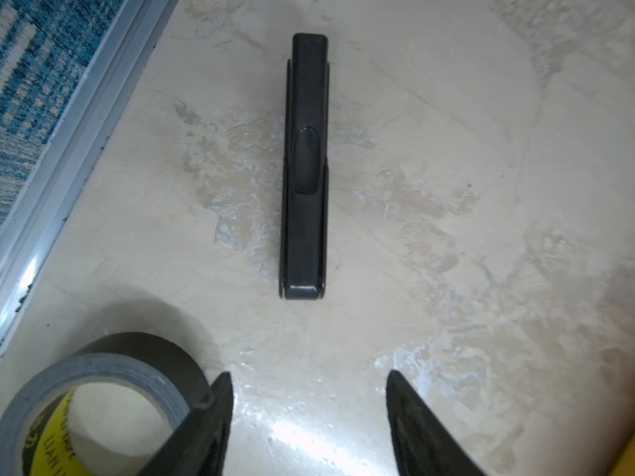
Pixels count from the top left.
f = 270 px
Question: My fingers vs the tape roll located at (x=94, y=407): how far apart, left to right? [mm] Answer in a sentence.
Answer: Relative to the jaws, the side-to-side position of the tape roll located at (x=94, y=407) is 141 mm to the left.

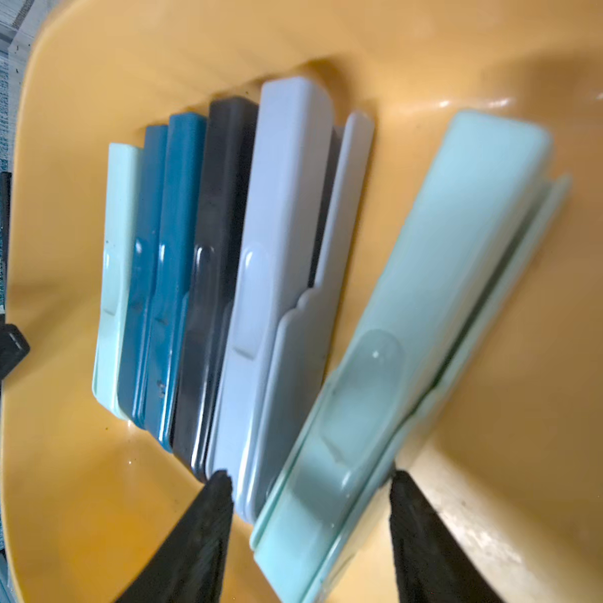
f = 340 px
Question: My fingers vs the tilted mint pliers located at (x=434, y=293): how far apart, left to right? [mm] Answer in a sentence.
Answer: Relative to the jaws, the side-to-side position of the tilted mint pliers located at (x=434, y=293) is 28 mm to the right.

